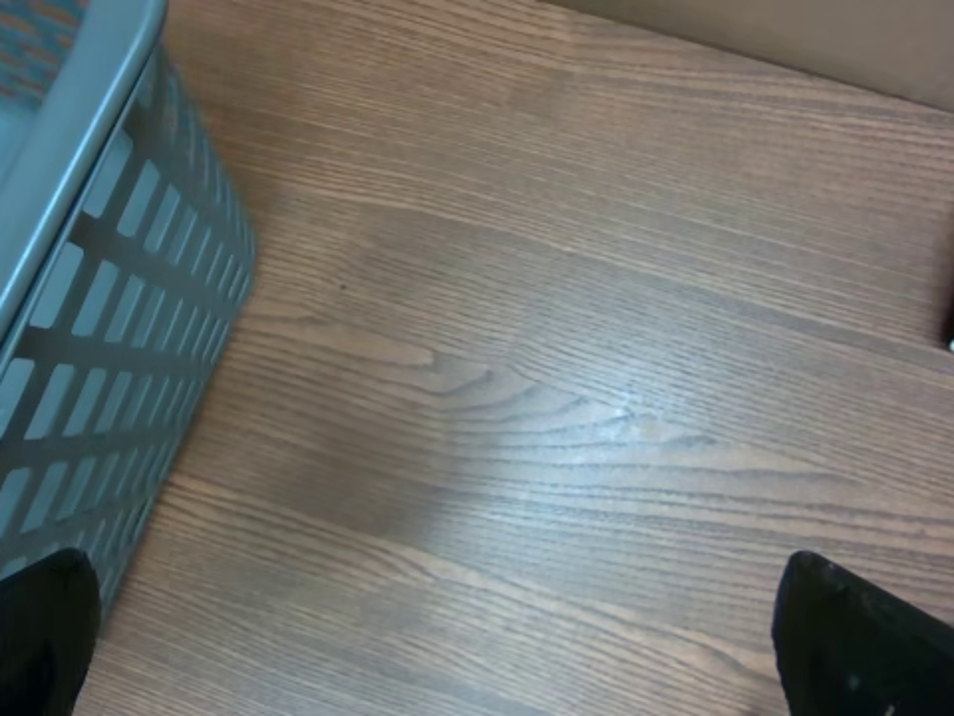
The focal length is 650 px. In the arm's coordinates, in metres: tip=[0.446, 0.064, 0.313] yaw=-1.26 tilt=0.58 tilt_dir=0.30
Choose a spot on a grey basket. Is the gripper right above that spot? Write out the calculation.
Grey basket: at (22, 245)
Spot straight below the gripper: (422, 473)
Gap right in the image ~ -0.094 m
Gap up in the image ~ 0.066 m
Image right, in the arm's axes = (cos(yaw), sin(yaw)) = (cos(-1.26), sin(-1.26)) = (0.306, -0.952)
Image up, in the arm's axes = (-sin(yaw), cos(yaw)) = (0.952, 0.306)
Move = gap right * image right + gap up * image up = -0.094 * (0.306, -0.952) + 0.066 * (0.952, 0.306) = (0.034, 0.110) m
Target = tip + move = (0.446, 0.064) + (0.034, 0.110) = (0.480, 0.174) m
Distance to move = sqrt(0.034**2 + 0.110**2) = 0.115 m
Lined up (within 0.02 m)? 0.115 >= 0.02, so no
